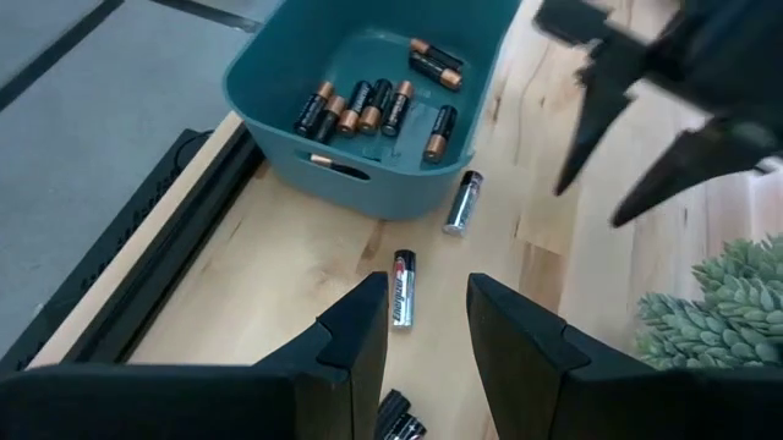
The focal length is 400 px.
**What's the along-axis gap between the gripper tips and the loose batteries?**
11.5 cm

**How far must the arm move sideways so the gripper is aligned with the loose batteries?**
Left 0.6 cm

